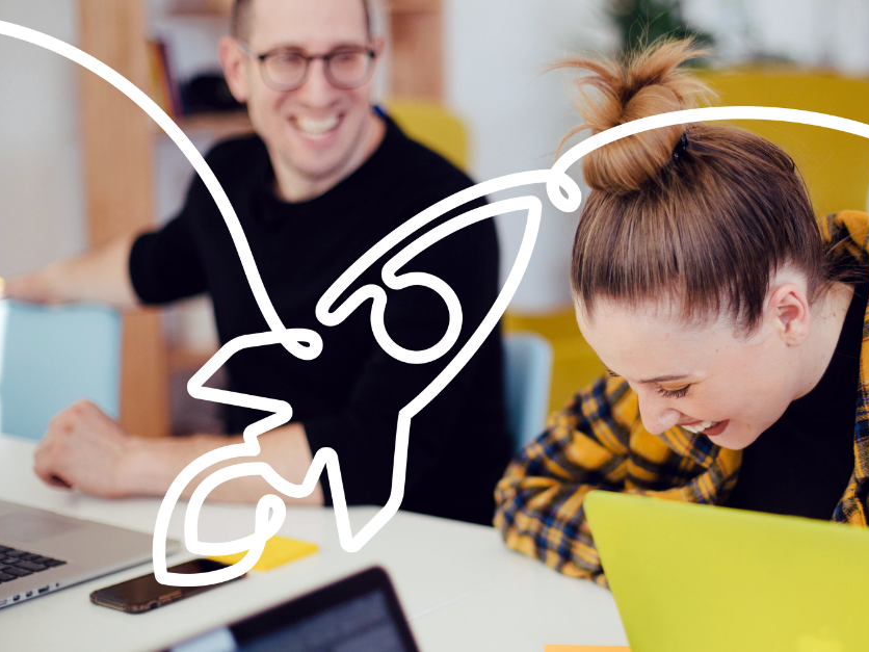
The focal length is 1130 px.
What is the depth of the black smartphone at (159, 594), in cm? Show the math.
Edge pixels: (100, 605), (226, 565)
Physical size across the view ≈ 12.8 cm
Size in pixels = sqrt((226 - 100)^2 + (605 - 565)^2) = 132 px
Distance = focal length * physical size / size in pixels = 1130 * 12.8 / 132 = 109.6 cm
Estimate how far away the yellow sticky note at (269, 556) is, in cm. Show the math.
Edge pixels: (209, 559), (317, 546)
Physical size across the view ≈ 11.8 cm
Size in pixels = sqrt((317 - 209)^2 + (559 - 546)^2) = 109 px
Distance = focal length * physical size / size in pixels = 1130 * 11.8 / 109 = 122.3 cm
